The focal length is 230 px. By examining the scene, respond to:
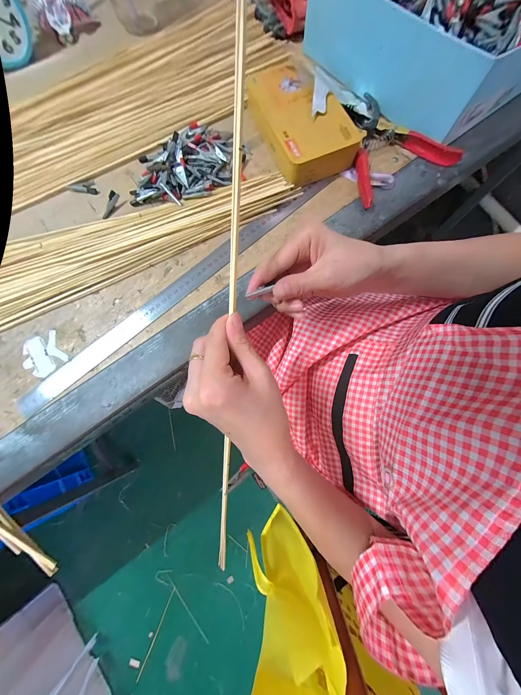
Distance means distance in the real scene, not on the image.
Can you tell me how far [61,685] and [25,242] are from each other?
3.842 feet

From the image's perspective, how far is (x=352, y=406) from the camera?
0.294 metres

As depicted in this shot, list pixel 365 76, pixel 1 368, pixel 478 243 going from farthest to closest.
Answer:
pixel 365 76
pixel 1 368
pixel 478 243

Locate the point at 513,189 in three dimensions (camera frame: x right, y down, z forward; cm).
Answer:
(76.2, -47.6, 69.2)

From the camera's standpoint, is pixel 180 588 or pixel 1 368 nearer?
pixel 1 368

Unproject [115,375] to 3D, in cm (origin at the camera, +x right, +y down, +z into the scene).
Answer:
(-18.4, 3.6, 29.0)

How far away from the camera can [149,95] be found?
14.60 inches

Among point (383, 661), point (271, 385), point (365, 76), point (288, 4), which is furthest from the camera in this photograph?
point (288, 4)

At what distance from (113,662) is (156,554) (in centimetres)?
32.4

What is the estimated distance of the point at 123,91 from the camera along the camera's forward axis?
36.9 cm

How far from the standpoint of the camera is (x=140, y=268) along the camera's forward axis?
324mm

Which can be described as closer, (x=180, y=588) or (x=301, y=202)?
(x=301, y=202)

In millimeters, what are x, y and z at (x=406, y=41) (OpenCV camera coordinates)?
(182, -380, 285)

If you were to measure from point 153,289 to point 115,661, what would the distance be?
1.222m

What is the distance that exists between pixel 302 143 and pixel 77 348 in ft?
1.332

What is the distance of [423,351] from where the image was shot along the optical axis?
0.740ft

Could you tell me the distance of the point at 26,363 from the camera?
0.298 m

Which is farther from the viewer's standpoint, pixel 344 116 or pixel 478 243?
pixel 344 116

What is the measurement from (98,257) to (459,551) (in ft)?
1.503

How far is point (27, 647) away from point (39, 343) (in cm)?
98.6

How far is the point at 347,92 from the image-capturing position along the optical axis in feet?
1.217

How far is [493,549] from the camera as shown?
0.377ft

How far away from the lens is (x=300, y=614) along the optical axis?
0.819 ft
